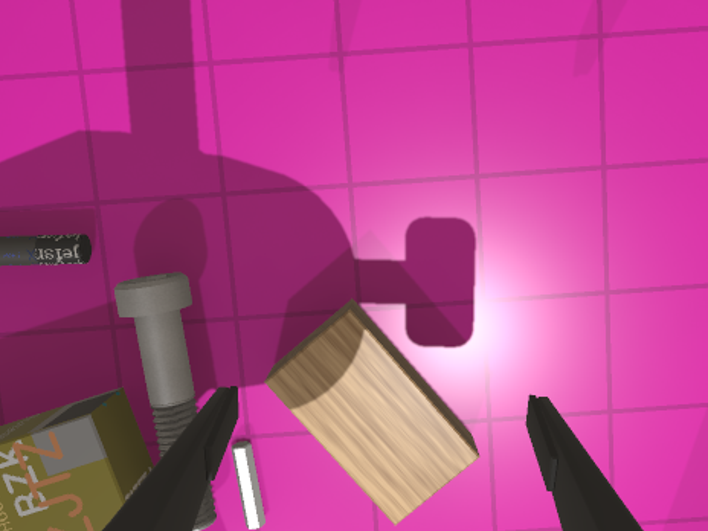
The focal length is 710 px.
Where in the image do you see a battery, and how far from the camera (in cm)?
(22, 251), 25.3 cm

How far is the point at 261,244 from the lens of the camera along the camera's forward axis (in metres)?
0.260

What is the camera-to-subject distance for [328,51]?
0.823ft

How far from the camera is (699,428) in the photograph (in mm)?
262

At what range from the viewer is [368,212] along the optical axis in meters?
0.257

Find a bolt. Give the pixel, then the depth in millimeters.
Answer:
(165, 359), 246 millimeters

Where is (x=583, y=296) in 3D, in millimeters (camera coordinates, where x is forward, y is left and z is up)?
(258, -85, -12)

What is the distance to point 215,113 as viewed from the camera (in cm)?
25.5

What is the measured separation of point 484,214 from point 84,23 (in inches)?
6.11

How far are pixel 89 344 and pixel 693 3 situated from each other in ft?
0.815

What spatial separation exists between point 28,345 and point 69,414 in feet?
0.120

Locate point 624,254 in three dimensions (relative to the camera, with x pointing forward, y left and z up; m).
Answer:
(0.255, -0.099, 0.004)

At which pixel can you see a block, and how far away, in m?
(373, 412), 0.243 m

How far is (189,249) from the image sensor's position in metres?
0.261

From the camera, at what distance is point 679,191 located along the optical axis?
0.252 meters

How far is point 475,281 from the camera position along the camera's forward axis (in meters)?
0.259
